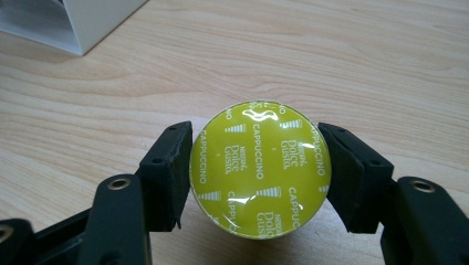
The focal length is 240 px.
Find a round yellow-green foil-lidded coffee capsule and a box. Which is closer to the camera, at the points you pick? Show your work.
Round yellow-green foil-lidded coffee capsule: pixel (261, 160), depth ≈ 7.7 cm
Box: pixel (27, 14), depth ≈ 22.0 cm
Compare the depths: 7.7 < 22.0
Closer: round yellow-green foil-lidded coffee capsule
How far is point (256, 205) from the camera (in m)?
0.07
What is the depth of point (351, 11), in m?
0.24
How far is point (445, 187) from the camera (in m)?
0.14
